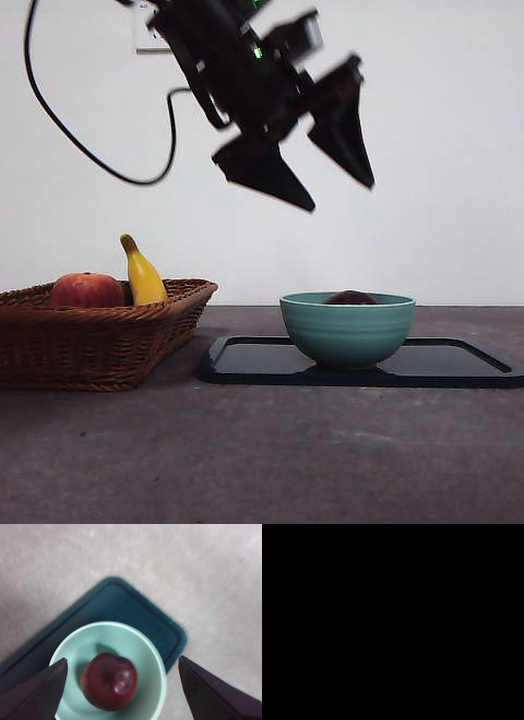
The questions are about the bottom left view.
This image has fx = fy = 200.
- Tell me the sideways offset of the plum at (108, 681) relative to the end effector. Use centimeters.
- Left by 1.7 centimetres.
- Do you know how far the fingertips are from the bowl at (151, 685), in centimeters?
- ~12.2 centimetres.
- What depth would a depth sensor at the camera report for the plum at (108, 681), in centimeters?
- ~20.5 centimetres.
